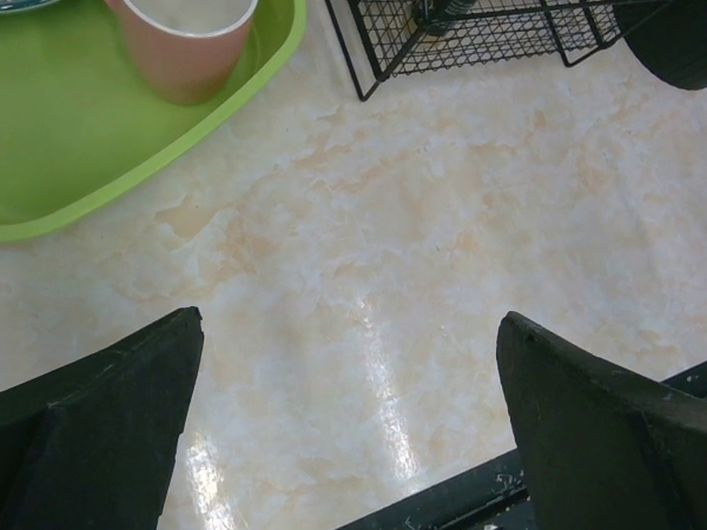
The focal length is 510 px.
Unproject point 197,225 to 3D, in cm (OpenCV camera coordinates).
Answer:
(-11.3, -2.9, 36.7)

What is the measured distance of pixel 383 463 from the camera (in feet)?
1.257

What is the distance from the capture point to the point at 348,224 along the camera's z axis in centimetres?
40.9

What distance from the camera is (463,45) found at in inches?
18.93

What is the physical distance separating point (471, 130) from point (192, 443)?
351 mm

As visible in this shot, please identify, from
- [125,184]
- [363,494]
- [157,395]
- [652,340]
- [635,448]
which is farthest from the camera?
[652,340]

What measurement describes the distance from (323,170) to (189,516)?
0.876 ft

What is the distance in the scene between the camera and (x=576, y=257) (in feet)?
1.590

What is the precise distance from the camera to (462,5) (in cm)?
37.3

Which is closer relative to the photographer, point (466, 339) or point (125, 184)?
point (125, 184)

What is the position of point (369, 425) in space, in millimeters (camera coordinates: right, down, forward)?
(12, 121, 384)

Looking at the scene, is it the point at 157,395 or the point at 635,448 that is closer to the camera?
the point at 635,448

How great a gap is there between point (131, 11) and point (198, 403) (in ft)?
0.805

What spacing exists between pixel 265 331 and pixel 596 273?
0.322 m

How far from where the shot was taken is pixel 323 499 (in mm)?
363

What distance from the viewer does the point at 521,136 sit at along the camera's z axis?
489mm

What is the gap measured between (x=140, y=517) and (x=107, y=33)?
0.370 meters

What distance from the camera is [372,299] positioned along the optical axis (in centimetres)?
40.4

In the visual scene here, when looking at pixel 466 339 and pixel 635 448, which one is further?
pixel 466 339

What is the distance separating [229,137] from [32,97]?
5.30 inches

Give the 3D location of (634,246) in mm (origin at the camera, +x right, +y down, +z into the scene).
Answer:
(282, -18, 513)

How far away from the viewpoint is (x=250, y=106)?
0.398 metres

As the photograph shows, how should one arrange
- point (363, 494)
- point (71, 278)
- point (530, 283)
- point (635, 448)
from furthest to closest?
point (530, 283) > point (363, 494) > point (71, 278) > point (635, 448)
